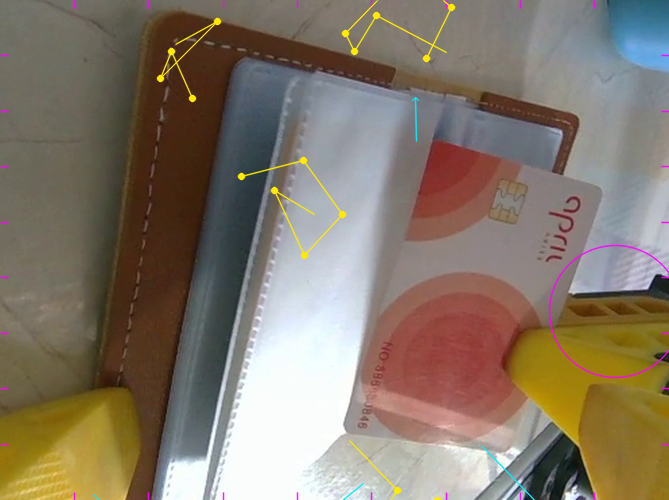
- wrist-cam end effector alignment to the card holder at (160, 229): 31 millimeters left, 33 millimeters up
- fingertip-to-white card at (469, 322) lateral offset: 31 millimeters right
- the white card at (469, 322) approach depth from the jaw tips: 50 millimeters
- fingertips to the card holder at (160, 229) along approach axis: 7 millimeters
